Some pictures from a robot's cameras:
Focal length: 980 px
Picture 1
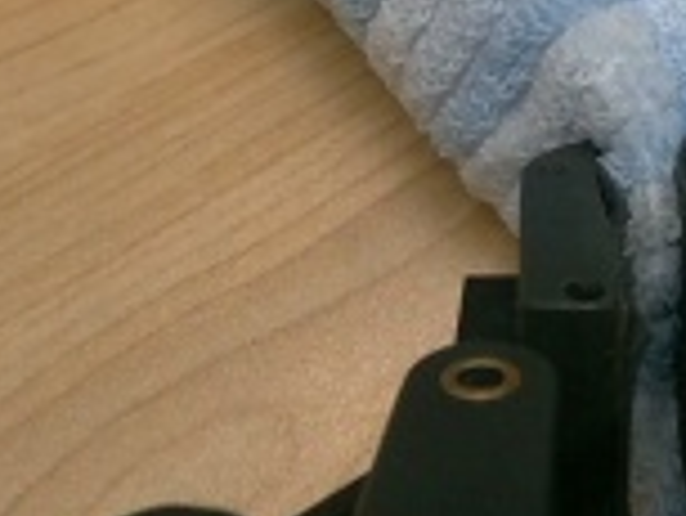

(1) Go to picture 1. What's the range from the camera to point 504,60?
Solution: 92 millimetres.
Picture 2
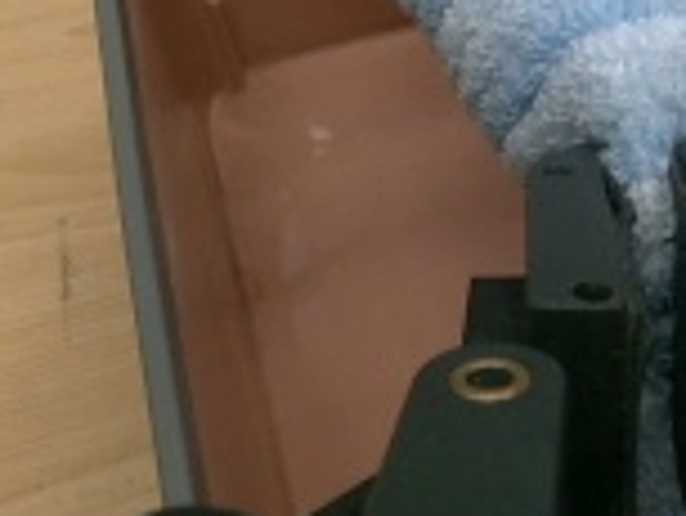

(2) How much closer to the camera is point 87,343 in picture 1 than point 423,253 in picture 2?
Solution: 162 millimetres.
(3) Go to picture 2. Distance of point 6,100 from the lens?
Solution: 333 millimetres.
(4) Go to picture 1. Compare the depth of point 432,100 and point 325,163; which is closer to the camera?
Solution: Point 432,100.
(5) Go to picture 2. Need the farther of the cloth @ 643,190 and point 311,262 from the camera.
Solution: Point 311,262.
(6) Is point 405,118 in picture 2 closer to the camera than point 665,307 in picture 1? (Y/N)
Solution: N.
